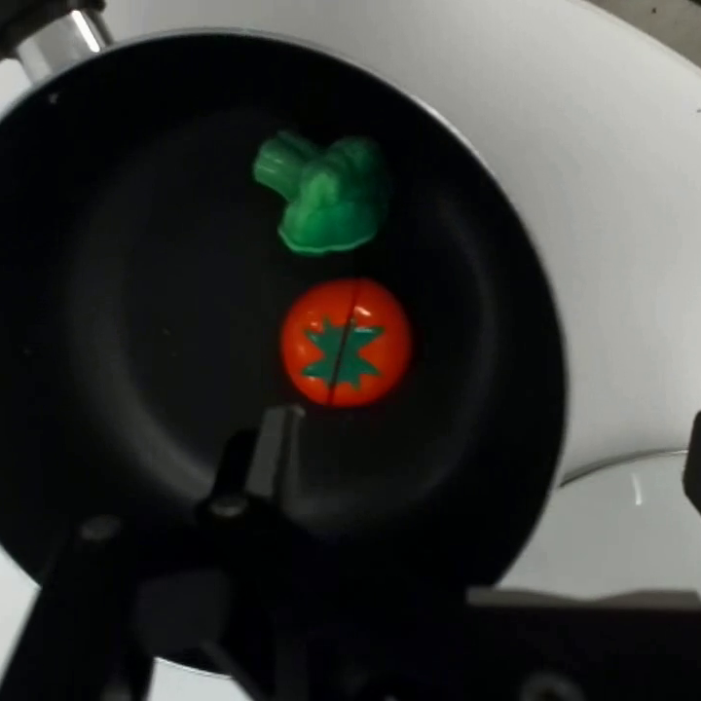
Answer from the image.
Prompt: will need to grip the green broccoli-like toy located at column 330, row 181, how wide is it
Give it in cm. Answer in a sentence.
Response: In reality, the green broccoli-like toy located at column 330, row 181 is 4.8 cm wide.

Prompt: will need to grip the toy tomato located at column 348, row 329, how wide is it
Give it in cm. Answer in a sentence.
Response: In reality, the toy tomato located at column 348, row 329 is 5.7 cm wide.

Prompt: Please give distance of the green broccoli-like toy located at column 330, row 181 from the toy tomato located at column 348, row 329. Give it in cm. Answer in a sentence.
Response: Measured in 3D, the distance from the green broccoli-like toy located at column 330, row 181 to the toy tomato located at column 348, row 329 is 6.2 cm.

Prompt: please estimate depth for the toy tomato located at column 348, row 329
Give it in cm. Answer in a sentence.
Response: The toy tomato located at column 348, row 329 appears at a camera distance of 30.4 cm.

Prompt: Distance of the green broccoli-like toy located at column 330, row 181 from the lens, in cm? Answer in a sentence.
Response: The green broccoli-like toy located at column 330, row 181 has a depth from the camera of 28.7 cm.

